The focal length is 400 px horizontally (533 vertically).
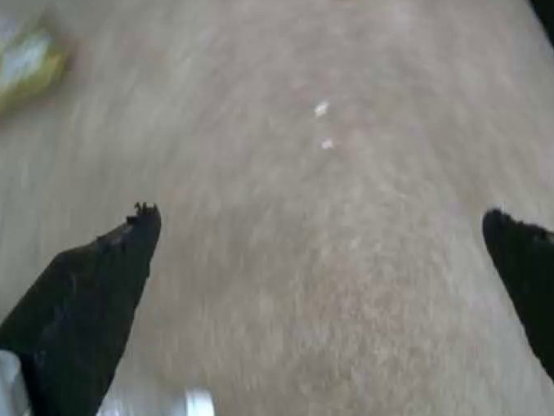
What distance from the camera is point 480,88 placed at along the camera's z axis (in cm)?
50.3

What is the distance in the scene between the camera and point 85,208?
0.29 meters

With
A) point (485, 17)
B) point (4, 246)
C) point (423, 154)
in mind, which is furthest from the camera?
point (485, 17)

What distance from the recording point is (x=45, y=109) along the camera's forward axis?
301 millimetres

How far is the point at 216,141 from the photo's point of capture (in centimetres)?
34.3

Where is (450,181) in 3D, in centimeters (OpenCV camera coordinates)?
(19.2, -2.2, 43.1)

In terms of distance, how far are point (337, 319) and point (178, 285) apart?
0.13 metres

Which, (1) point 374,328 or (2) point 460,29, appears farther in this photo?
(2) point 460,29

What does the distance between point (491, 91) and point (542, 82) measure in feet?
0.39

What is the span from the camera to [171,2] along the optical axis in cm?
37.1

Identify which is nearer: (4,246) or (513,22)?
(4,246)

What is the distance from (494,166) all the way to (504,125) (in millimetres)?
60

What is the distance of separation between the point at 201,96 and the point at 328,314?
17.8 cm

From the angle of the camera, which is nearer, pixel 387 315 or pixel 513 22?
pixel 387 315

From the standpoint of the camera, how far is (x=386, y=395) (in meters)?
0.33

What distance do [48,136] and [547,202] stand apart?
0.54 metres

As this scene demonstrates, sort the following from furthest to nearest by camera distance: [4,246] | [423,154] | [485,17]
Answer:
[485,17] → [423,154] → [4,246]

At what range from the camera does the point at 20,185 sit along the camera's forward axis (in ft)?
0.91

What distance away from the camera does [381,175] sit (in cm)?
39.8

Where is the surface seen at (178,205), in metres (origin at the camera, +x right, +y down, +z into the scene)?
(-0.077, -0.001, 0.314)

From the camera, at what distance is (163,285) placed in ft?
0.96

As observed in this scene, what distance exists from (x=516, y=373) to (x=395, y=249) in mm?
158

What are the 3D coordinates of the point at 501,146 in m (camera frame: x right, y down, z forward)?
(0.278, -0.057, 0.483)
